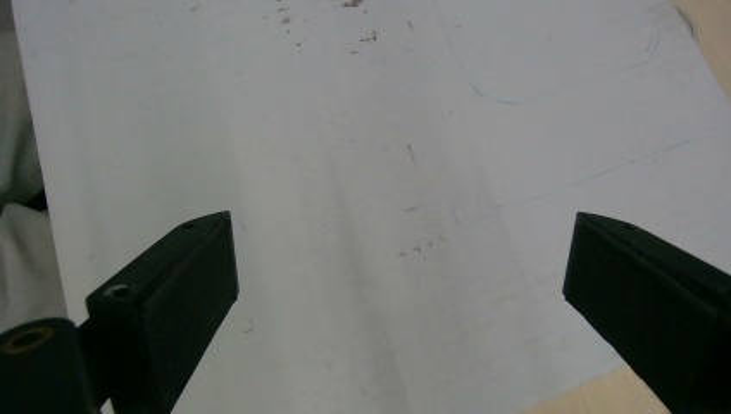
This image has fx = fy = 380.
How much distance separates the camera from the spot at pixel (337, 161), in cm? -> 26.0 cm
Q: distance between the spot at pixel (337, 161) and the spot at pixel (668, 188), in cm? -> 24.6 cm
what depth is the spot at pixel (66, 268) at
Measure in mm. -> 231 mm
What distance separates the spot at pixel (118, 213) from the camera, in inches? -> 9.5 in
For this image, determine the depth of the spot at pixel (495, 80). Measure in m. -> 0.286 m
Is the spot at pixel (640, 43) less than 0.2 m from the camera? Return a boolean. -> False
